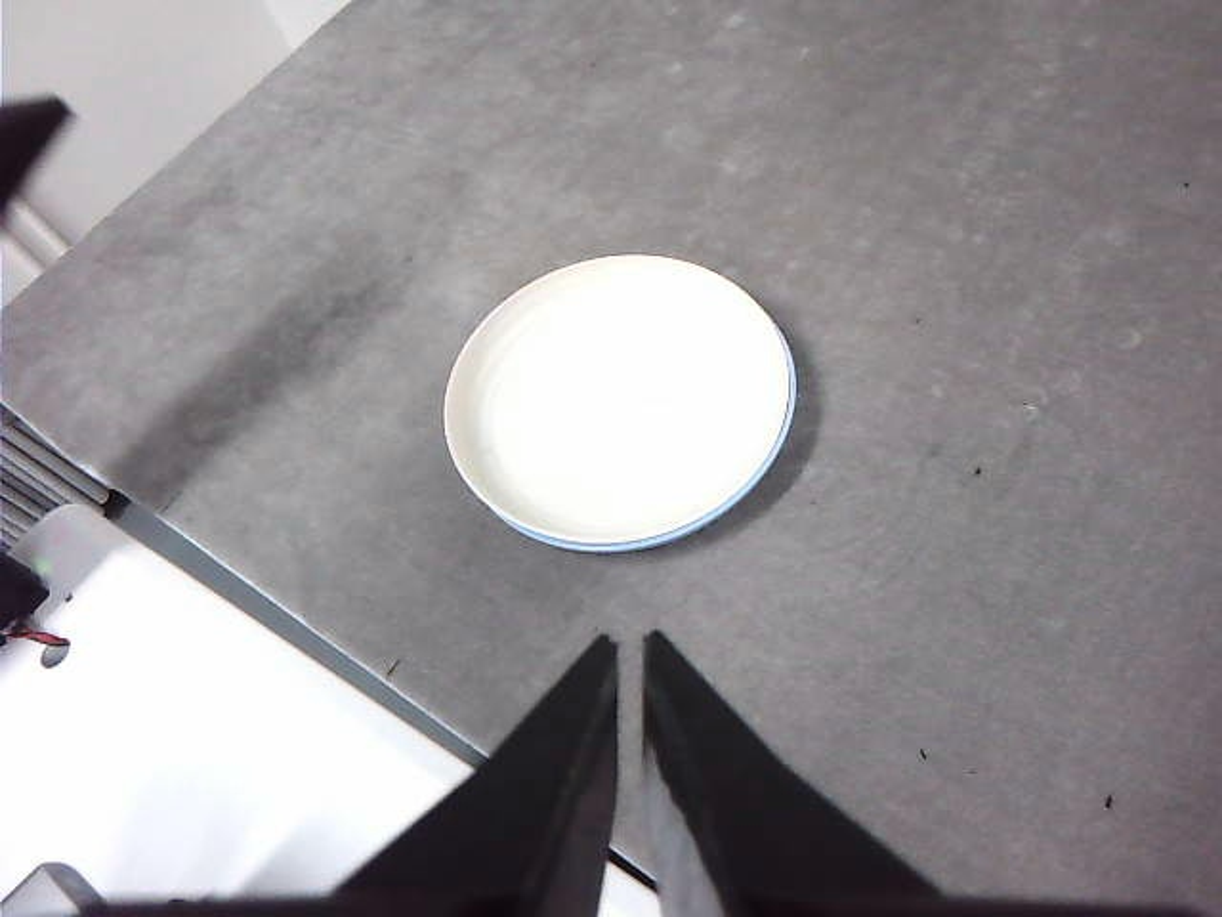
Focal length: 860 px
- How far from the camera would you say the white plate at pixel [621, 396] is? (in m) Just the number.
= 0.520
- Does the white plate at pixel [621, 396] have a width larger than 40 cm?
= no
